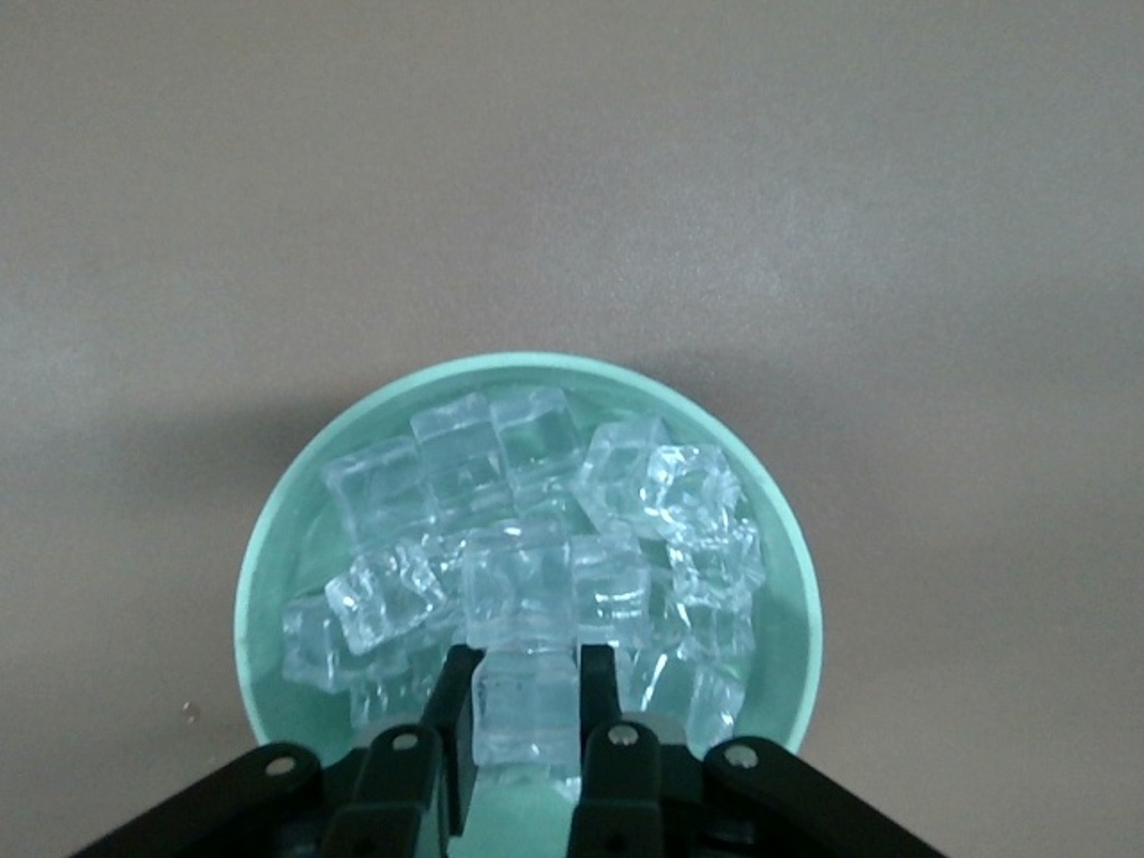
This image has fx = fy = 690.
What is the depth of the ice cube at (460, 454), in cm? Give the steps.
Actual span ≈ 3.0 cm
Edges: (447, 404), (480, 525)
Span in pixels = √((480 - 447)² + (525 - 404)²) = 125 px
Distance = focal length × actual span / span in pixels = 690 × 3.0 / 125 = 16.6 cm
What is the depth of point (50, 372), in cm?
20.7
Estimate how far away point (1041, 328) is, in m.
0.203
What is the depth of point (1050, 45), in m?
0.194
